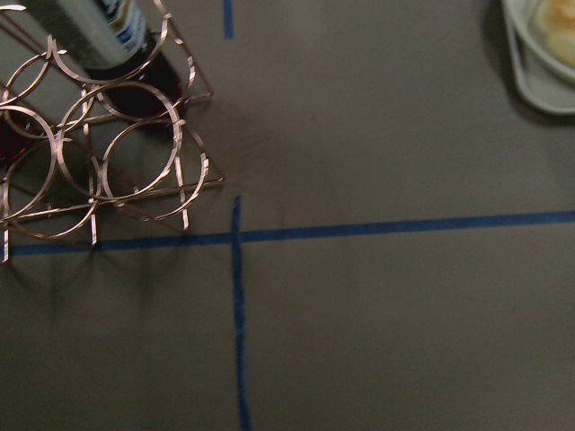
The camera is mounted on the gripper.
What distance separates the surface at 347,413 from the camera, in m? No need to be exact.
It's about 0.33m away.
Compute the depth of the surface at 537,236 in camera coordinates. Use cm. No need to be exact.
The depth is 35cm.
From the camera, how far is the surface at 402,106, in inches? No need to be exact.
It's 15in away.
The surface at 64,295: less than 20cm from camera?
No.
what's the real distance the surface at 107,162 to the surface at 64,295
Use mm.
129mm
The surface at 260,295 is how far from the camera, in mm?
Close to 359mm.
